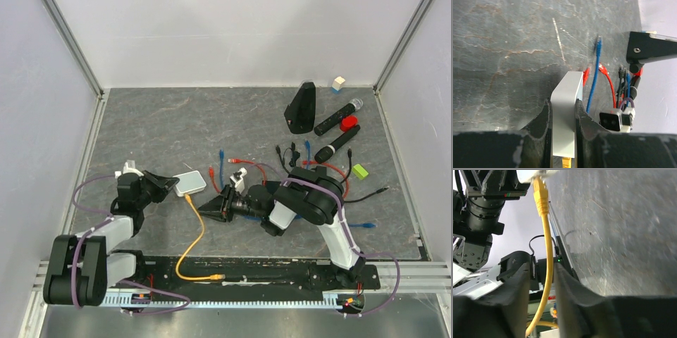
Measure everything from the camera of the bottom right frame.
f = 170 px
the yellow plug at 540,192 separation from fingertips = 63 mm
